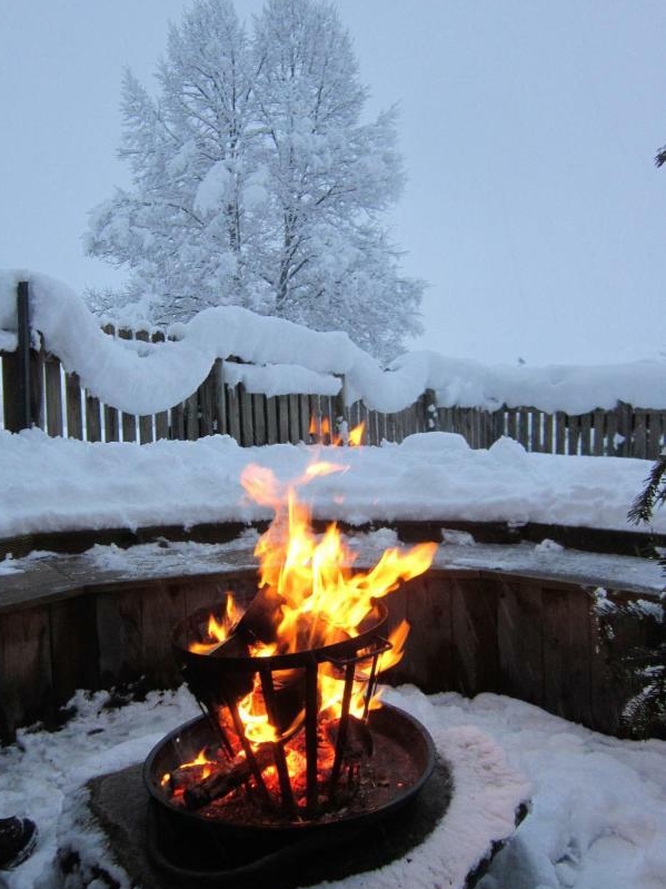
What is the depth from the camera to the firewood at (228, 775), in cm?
166.1
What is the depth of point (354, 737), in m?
1.84
